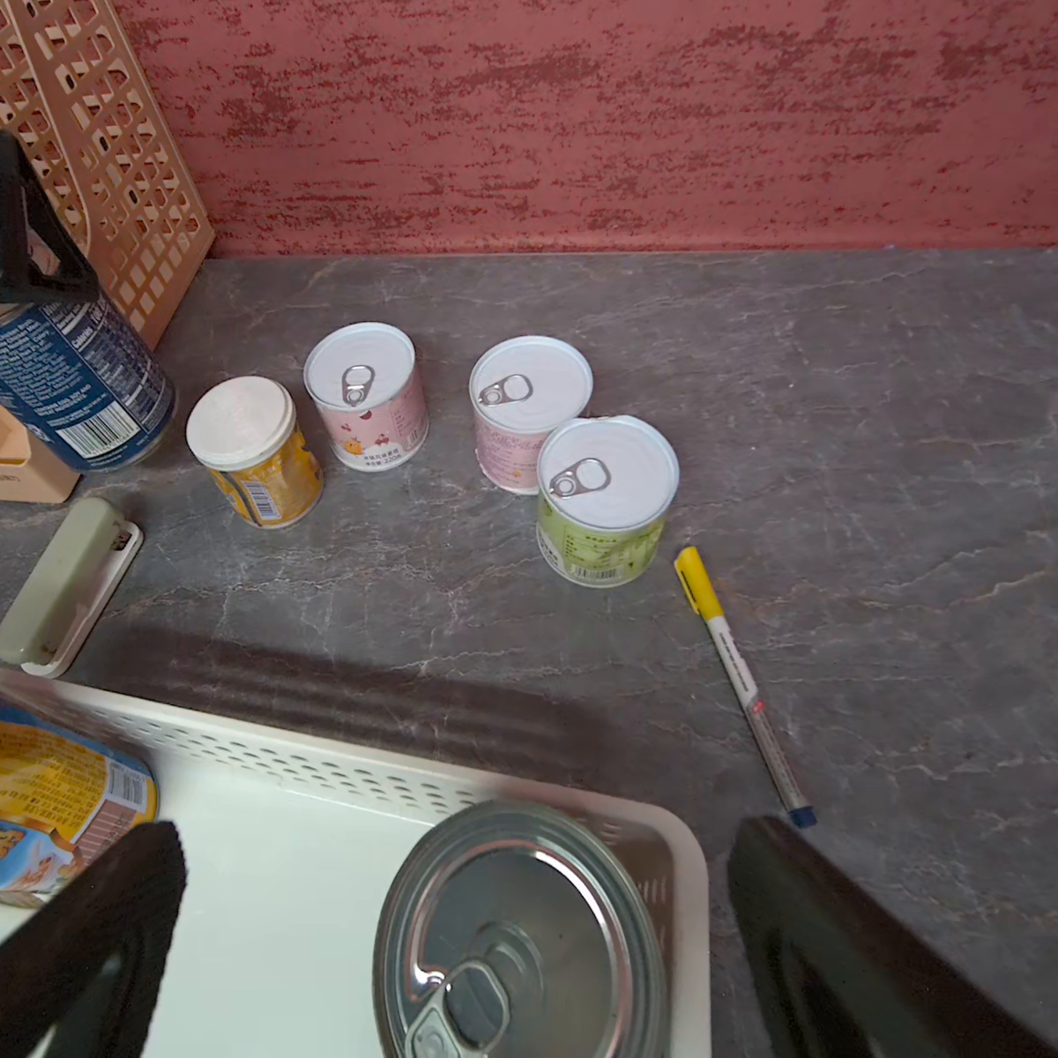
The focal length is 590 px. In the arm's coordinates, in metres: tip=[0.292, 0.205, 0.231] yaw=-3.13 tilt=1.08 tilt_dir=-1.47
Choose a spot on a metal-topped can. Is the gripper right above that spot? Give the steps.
Metal-topped can: pixel (517, 935)
Going straight down, the gripper lands at: (503, 910)
Error right in the picture ≈ 0.004 m
Error up in the picture ≈ -0.006 m
Picture right, in the arm's axes = (cos(yaw), sin(yaw)) = (cos(-3.13), sin(-3.13)) = (-1.000, -0.012)
Picture up, in the arm's axes = (-sin(yaw), cos(yaw)) = (0.012, -1.000)
Move = error right * picture right + error up * picture up = 0.004 * (-1.000, -0.012) + (-0.006) * (0.012, -1.000) = (-0.004, 0.006) m
Goal = tip + move = (0.292, 0.205) + (-0.004, 0.006) = (0.288, 0.211) m
Distance to move = sqrt((-0.004)^2 + 0.006^2) = 0.007 m
Lined up (within 0.02 m)? 0.007 < 0.02, so yes
